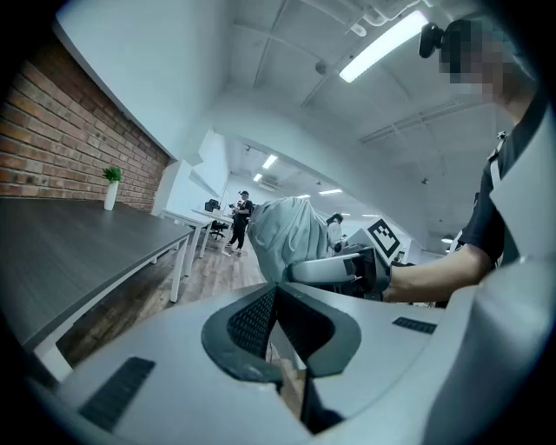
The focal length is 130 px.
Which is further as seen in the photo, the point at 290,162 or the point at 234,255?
the point at 234,255

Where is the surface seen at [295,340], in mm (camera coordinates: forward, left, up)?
(77, -14, -89)

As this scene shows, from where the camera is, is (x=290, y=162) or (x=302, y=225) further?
(x=290, y=162)

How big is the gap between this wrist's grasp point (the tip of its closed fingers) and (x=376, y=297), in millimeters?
141

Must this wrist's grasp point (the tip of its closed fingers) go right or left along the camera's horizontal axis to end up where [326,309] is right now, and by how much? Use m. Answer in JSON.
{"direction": "right", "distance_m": 0.020}

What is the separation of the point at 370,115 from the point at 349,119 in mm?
419

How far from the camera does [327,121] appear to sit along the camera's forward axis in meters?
2.18

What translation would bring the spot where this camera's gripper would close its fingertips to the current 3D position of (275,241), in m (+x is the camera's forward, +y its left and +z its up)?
(0.029, 0.009, 0.031)

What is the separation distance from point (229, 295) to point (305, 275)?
0.248ft

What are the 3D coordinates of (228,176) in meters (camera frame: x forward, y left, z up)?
(4.799, 1.875, 1.693)

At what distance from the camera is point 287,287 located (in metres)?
0.10

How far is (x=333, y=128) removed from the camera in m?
2.23

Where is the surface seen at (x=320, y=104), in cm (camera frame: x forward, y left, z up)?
(192.5, -80.5, 217.2)

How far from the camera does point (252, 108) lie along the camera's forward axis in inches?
69.01

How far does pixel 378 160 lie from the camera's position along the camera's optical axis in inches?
107.29

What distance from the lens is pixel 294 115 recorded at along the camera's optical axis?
1975 millimetres

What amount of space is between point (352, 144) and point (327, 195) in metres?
2.34

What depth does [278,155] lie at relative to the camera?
2.06 meters

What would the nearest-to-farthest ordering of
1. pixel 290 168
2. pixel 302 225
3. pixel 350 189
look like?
pixel 302 225, pixel 350 189, pixel 290 168

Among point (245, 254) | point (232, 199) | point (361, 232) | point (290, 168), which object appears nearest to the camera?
point (361, 232)

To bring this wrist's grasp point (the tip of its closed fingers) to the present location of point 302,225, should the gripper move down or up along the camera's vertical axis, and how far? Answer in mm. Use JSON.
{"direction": "up", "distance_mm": 48}

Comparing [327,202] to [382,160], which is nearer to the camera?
[382,160]

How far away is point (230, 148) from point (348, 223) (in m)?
5.05

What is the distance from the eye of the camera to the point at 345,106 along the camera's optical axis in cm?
177.6

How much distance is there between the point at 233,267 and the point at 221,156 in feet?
10.65

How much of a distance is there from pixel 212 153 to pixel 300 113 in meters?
2.12

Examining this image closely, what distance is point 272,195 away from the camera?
210.04 inches
